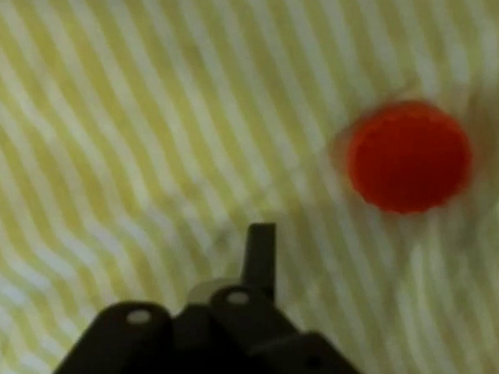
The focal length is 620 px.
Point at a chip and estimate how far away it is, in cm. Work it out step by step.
Position in the image: (409, 158)
Opposite edges: (346, 180), (467, 133)
Apparent size = √((467 − 346)² + (180 − 133)²) = 130 px
Physical size ≈ 3.3 cm
Distance = focal length × physical size ÷ apparent size = 620 × 3.3 ÷ 130 = 15.7 cm
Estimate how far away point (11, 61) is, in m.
0.155
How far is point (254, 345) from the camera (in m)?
0.102
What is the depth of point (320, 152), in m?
0.163
